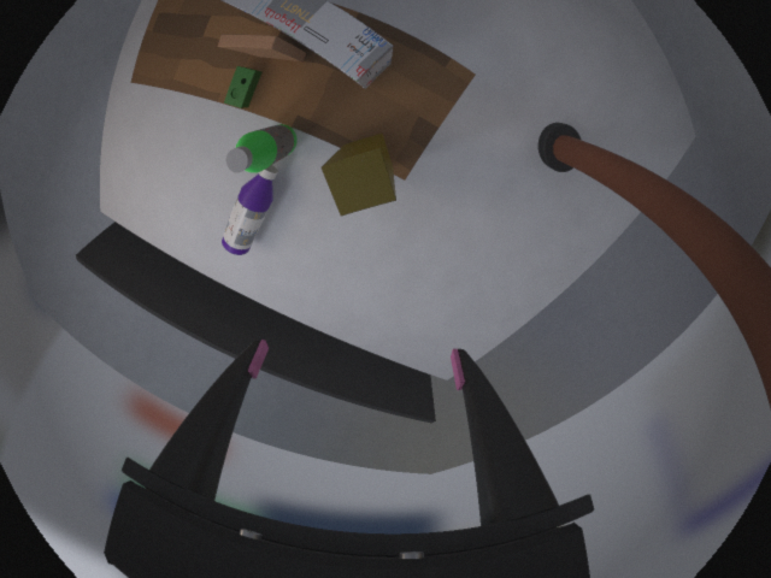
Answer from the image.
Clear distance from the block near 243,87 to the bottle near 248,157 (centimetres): 5.7 cm
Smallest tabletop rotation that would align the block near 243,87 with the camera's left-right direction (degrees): 62°
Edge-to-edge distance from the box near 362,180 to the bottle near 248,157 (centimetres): 7.7 cm
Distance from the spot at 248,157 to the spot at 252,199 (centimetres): 13.0 cm
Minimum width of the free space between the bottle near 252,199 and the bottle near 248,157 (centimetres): 1.0 cm
